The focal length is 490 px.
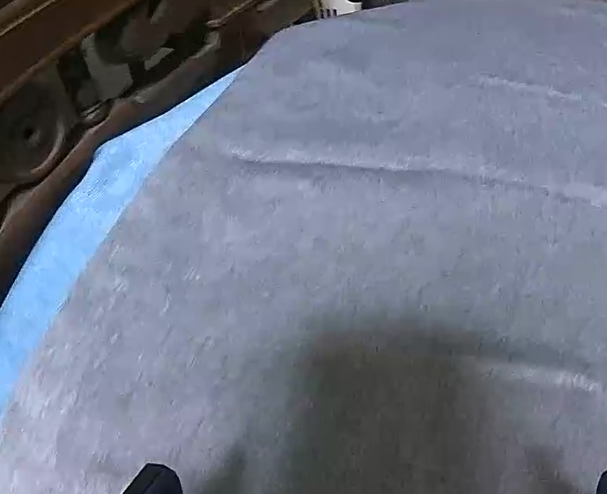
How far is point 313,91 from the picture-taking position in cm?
31.1

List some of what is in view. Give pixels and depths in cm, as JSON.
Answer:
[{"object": "light blue cloth", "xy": [68, 228], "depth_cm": 25.6}]

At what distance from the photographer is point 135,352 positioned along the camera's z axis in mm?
190

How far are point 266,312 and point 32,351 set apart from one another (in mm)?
116

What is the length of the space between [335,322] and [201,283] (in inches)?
2.50

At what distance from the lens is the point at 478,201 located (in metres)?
0.219

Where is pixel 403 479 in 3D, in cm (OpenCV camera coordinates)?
(3.0, 7.3, 13.9)

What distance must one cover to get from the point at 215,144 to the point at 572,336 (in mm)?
218

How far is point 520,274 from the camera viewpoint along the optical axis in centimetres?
18.6

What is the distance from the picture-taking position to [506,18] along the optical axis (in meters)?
0.385

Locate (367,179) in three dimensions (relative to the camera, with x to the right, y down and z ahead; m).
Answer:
(0.031, -0.034, 0.240)

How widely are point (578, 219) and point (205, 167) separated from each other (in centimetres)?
19.7

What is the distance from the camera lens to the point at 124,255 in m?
0.231

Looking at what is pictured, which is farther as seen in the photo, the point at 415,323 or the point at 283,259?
the point at 283,259

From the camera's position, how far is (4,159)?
255 mm

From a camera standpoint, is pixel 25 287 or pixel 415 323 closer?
pixel 415 323

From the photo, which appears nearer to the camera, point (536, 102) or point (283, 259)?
point (283, 259)

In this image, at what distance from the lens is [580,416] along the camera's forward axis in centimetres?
14.0
